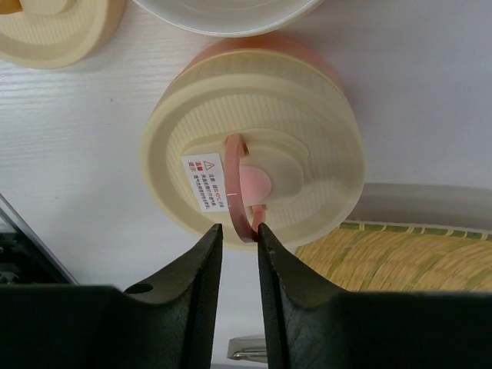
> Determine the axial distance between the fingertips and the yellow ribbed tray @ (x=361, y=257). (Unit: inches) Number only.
1.7
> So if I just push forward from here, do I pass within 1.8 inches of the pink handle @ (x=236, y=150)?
yep
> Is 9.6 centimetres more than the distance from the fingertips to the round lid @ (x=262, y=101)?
yep
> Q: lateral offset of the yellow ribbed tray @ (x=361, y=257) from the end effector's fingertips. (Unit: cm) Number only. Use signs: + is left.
-10.8
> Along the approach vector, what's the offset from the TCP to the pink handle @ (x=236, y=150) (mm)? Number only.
19
